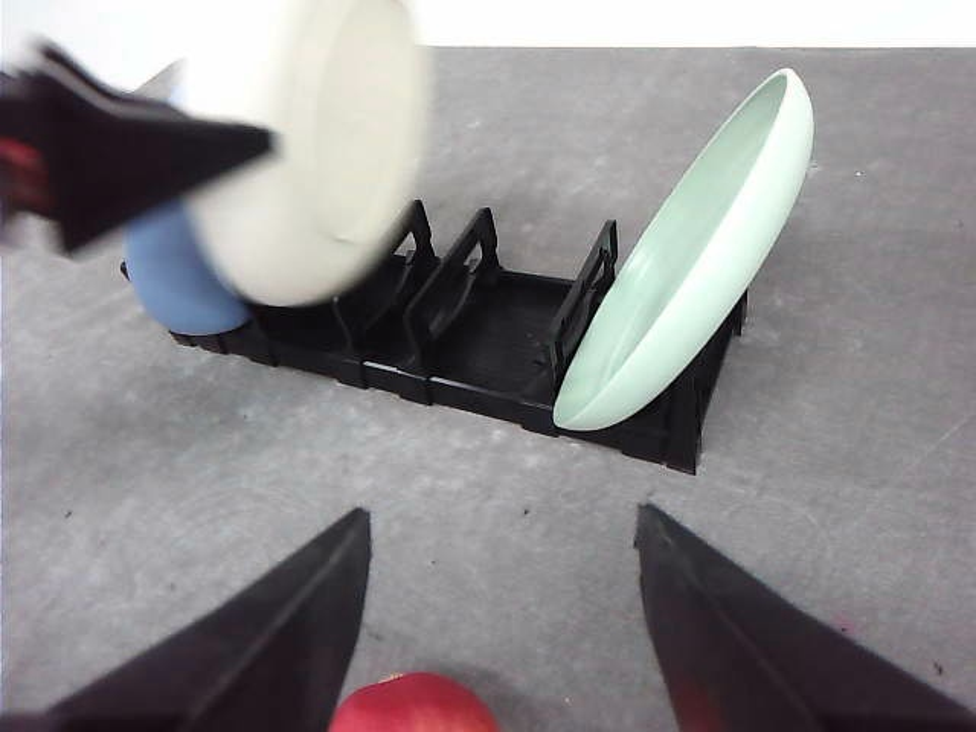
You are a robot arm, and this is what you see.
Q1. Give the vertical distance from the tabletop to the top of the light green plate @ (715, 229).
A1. 17.2 cm

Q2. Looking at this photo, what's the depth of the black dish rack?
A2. 46.4 cm

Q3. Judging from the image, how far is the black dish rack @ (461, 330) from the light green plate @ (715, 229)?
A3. 23.6 cm

